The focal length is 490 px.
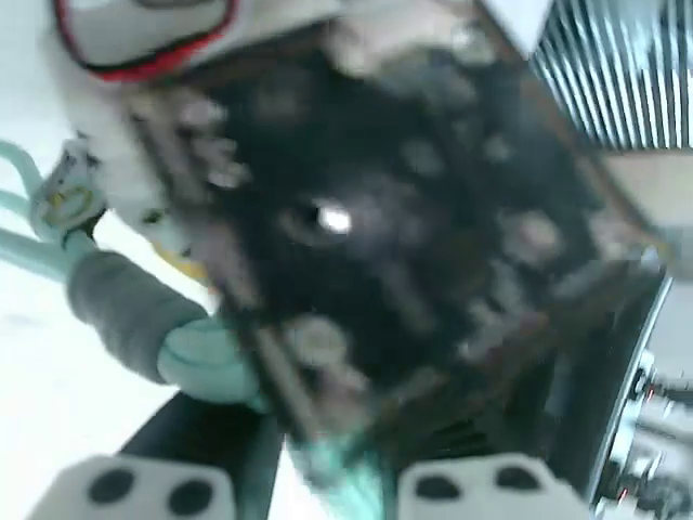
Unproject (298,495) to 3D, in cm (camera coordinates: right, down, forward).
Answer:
(-4.8, 19.4, 40.5)

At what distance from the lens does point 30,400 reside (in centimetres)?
24.3

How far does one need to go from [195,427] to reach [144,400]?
0.224 meters

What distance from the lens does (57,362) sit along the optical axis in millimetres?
249

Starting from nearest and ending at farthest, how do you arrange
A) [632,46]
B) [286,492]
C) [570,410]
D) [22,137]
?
[22,137], [286,492], [570,410], [632,46]

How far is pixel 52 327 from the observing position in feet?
0.802

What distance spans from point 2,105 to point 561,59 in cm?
85.9

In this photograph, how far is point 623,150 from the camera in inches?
39.19

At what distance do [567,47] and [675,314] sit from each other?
111.2cm

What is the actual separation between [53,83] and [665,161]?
3.242 feet

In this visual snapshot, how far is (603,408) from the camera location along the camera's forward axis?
0.488 metres

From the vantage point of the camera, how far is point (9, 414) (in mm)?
237

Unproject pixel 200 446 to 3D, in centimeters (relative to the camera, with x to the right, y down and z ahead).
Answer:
(-2.8, 3.4, 8.9)

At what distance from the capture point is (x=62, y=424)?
0.257m

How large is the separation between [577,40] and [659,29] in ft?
0.387

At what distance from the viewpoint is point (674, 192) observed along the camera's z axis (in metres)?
0.967

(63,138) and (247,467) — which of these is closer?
(247,467)

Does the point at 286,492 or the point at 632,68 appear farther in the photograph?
the point at 632,68

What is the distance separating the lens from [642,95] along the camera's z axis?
85.6cm

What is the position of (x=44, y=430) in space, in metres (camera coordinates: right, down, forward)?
(-0.160, 0.087, 0.251)

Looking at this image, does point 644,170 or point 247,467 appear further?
point 644,170

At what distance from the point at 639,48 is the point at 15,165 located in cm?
87.2

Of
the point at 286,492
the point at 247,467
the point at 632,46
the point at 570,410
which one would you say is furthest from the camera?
the point at 632,46
